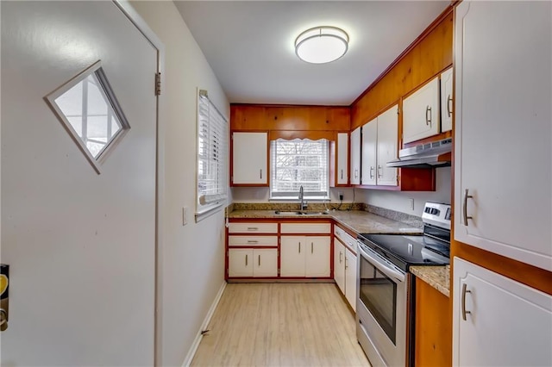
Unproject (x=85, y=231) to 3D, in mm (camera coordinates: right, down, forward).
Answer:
(-610, 154, 737)

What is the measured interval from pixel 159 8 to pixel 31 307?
1.44m

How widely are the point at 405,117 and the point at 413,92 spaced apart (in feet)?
0.68

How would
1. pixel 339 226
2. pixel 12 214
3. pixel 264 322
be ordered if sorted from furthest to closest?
1. pixel 339 226
2. pixel 264 322
3. pixel 12 214

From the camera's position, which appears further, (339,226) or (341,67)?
(339,226)

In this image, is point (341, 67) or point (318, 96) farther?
point (318, 96)

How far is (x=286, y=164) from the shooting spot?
3688mm

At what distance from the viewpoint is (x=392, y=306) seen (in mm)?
1432

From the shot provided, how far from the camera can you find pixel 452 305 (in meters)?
0.96

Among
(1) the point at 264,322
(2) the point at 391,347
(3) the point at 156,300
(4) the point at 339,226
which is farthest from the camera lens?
(4) the point at 339,226

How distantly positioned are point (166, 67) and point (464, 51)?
1.44 metres

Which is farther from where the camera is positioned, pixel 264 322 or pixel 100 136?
pixel 264 322

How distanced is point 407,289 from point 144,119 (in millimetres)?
1641

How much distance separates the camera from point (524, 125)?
0.66 m

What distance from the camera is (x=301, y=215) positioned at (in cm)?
308

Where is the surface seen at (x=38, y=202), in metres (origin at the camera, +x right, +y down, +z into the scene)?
(-0.62, 0.05, 0.60)

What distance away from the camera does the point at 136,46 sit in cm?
100

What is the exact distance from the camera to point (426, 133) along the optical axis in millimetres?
1721

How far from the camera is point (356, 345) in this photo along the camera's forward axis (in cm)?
190

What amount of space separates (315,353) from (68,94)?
2.17 meters

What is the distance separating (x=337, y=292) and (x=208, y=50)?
2.93 meters

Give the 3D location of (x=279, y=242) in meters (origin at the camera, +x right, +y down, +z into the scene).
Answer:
(0.04, 0.79, 3.05)

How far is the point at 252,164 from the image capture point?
11.1ft
